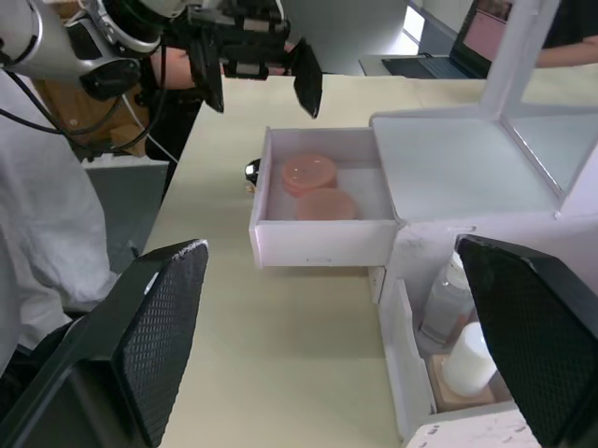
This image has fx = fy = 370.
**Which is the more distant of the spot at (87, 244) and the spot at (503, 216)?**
The spot at (87, 244).

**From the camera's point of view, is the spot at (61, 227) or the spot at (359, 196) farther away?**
The spot at (61, 227).

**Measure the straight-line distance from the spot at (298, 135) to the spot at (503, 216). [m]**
0.202 m.

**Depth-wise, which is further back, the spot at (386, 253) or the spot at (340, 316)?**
The spot at (340, 316).

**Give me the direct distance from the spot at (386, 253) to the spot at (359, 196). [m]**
0.078 m.

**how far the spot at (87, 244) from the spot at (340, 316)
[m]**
0.908 m.

